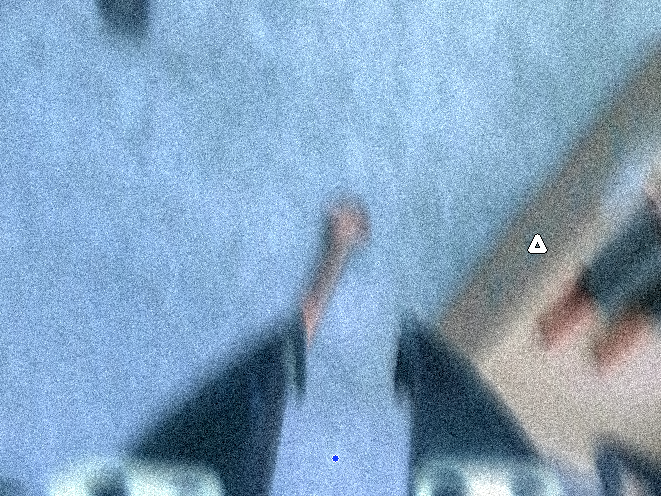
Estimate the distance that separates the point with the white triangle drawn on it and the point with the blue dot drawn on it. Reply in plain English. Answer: The point with the blue dot drawn on it lies at a distance from the point with the white triangle drawn on it of about 6.1 inches.
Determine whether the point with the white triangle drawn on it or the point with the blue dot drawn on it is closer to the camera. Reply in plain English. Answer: Between the point with the white triangle drawn on it and the point with the blue dot drawn on it, the lens is nearest to the point with the white triangle drawn on it.
